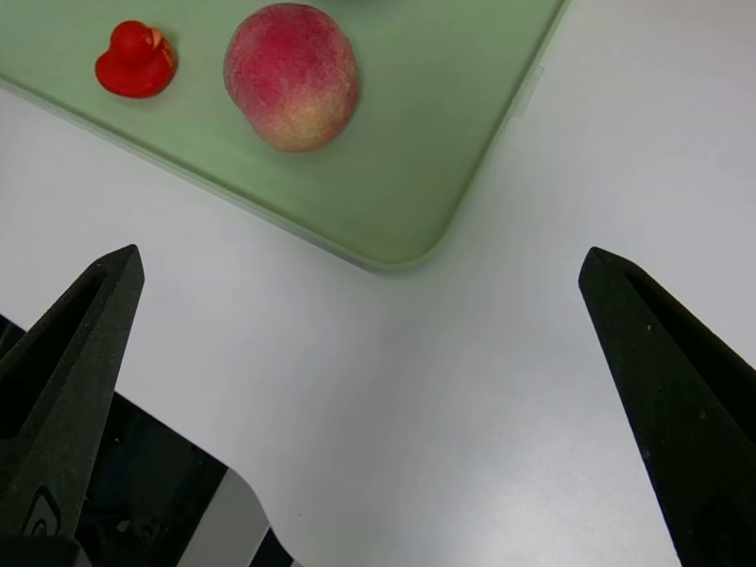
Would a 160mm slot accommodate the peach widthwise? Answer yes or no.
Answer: Yes.
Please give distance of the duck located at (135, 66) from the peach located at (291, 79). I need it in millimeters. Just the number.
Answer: 126
